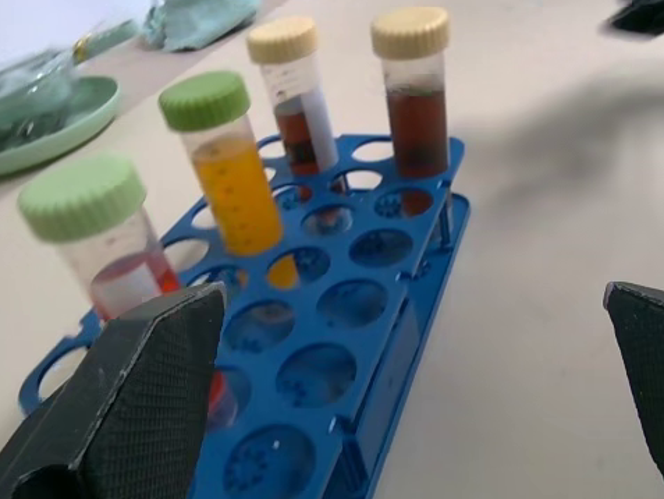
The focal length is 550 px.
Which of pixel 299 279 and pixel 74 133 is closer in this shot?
pixel 299 279

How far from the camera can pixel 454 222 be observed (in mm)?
297

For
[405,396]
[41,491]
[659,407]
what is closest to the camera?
[41,491]

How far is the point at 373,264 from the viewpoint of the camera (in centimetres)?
23.2

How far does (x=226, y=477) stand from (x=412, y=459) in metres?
0.07

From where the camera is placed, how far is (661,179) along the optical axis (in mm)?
295

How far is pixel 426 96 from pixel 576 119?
0.18m

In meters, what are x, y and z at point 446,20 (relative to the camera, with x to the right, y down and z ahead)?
(0.048, -0.096, 0.226)

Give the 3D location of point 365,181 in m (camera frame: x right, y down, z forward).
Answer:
(0.020, -0.039, 0.317)

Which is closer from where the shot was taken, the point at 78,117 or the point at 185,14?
the point at 78,117

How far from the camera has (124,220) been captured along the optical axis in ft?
0.54

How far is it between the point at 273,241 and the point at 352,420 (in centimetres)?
10.2

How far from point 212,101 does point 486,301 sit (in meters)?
0.15

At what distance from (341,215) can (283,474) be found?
0.13 meters

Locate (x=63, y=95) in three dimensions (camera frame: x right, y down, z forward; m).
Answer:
(-0.252, -0.145, 0.530)

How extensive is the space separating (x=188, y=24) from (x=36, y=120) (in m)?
0.28

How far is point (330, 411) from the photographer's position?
0.17 meters

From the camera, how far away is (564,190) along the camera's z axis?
306 mm

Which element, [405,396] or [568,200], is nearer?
[405,396]

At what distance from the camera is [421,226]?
0.23 m

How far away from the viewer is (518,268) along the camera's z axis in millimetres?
263

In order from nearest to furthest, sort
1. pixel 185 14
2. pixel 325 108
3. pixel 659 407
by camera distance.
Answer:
1. pixel 659 407
2. pixel 325 108
3. pixel 185 14

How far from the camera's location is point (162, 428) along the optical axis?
0.07 metres
